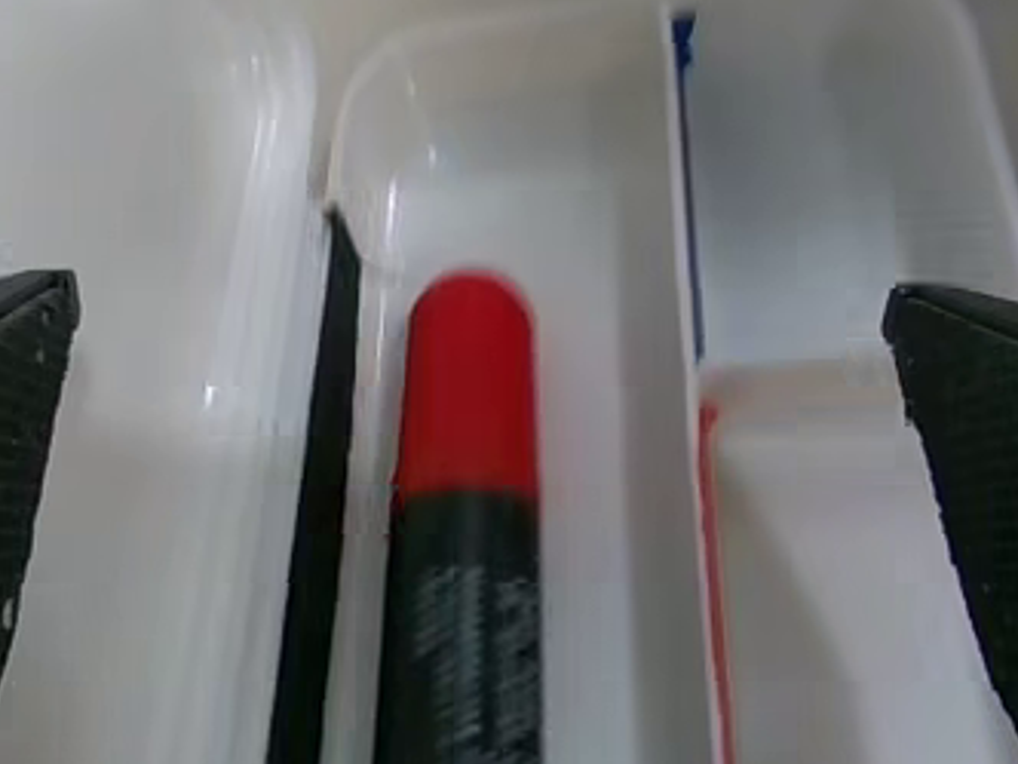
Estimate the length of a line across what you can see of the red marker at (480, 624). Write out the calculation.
Actual size ≈ 1.8 cm
Opposite edges: (384, 624), (538, 624)
Apparent size = 538 − 384 = 154 px
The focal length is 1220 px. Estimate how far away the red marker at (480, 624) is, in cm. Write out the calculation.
Depth = focal length × actual size / apparent size = 1220 × 1.8 / 154 = 14.3 cm
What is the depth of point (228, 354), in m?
0.167
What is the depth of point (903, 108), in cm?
16.3
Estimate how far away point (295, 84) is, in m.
0.195
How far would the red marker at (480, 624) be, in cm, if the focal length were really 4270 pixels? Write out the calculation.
Depth = focal length × actual size / apparent size = 4270 × 1.8 / 154 = 49.9 cm
